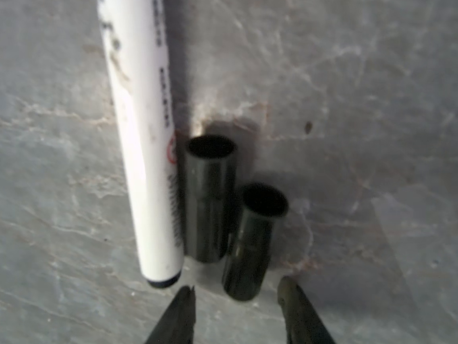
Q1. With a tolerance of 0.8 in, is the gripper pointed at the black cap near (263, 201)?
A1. No.

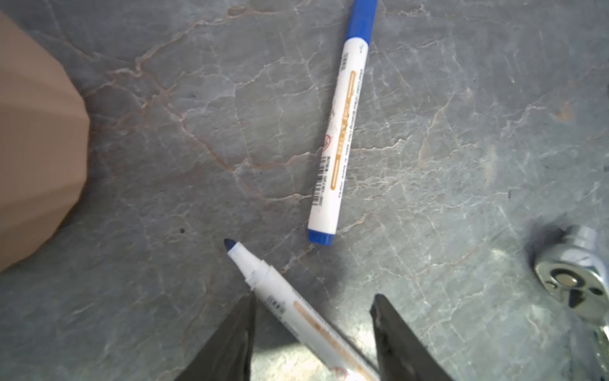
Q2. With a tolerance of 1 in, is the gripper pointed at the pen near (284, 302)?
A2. Yes.

